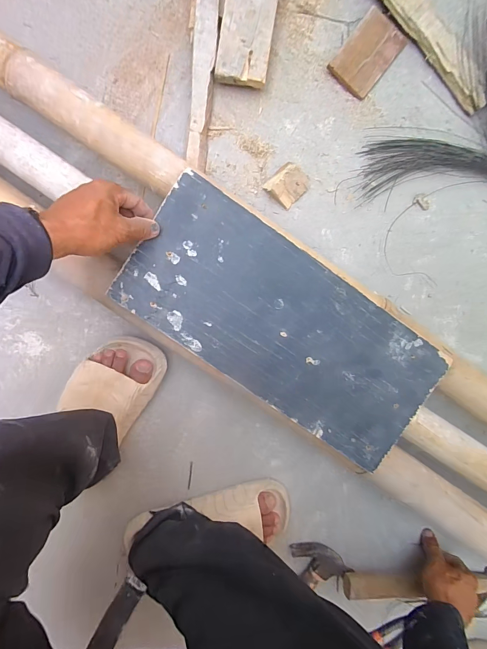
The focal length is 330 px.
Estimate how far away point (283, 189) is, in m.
0.519
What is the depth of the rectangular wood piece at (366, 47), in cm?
52.2
